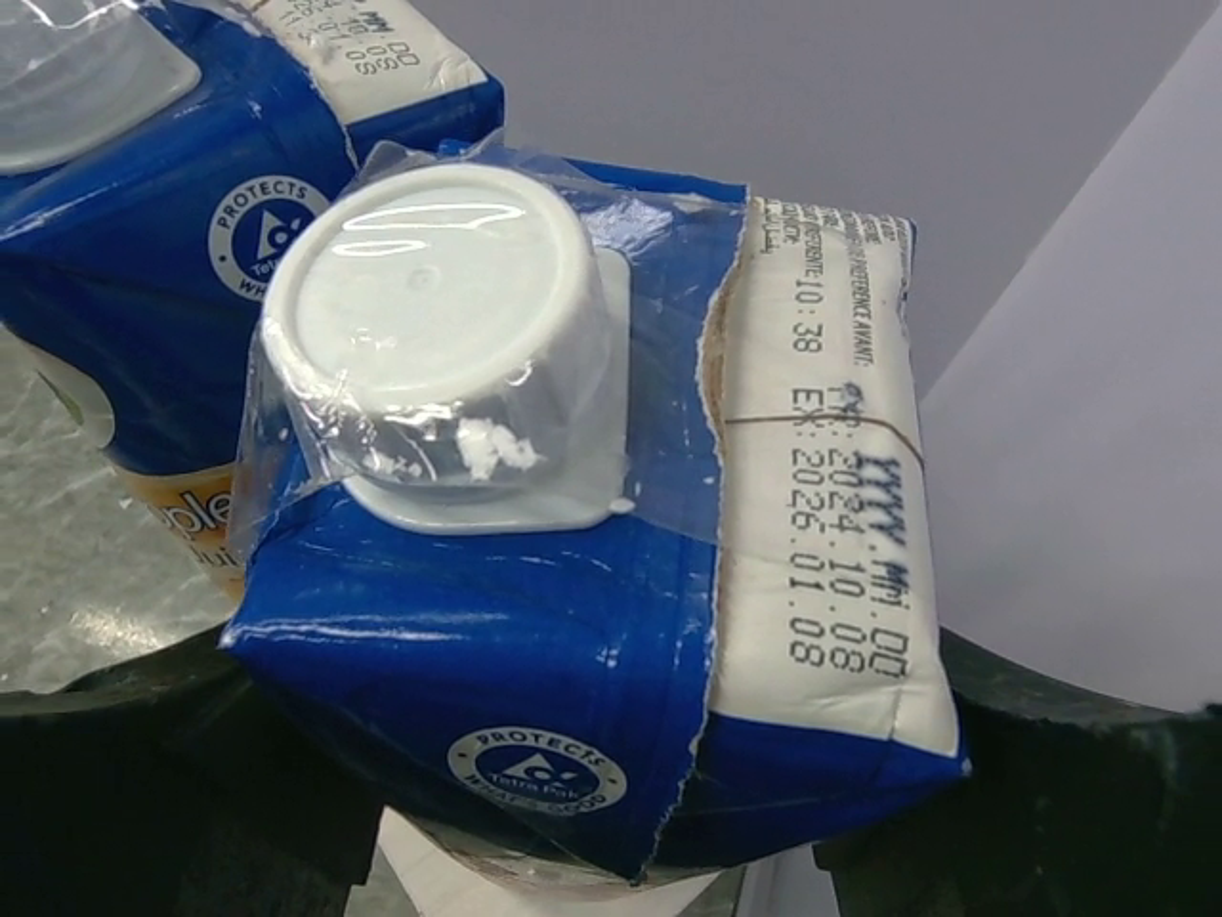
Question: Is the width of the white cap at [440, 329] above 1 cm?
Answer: Yes.

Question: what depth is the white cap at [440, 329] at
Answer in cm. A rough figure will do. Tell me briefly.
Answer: The range from the camera to the white cap at [440, 329] is 6 cm.

